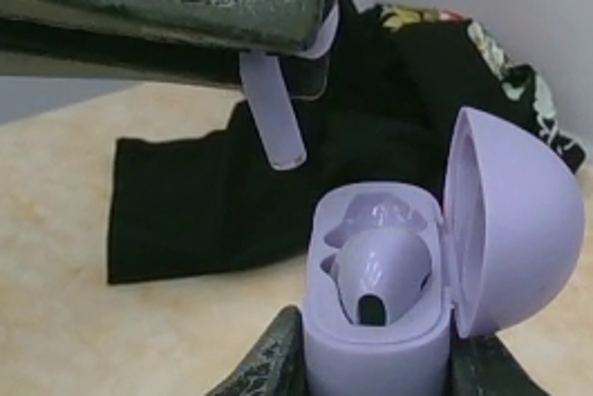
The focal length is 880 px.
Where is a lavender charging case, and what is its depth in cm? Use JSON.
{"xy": [406, 269], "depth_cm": 12.1}
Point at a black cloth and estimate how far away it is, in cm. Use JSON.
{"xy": [202, 206], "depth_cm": 59.0}
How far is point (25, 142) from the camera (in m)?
0.679
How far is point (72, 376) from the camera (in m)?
0.475
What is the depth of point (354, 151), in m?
0.572
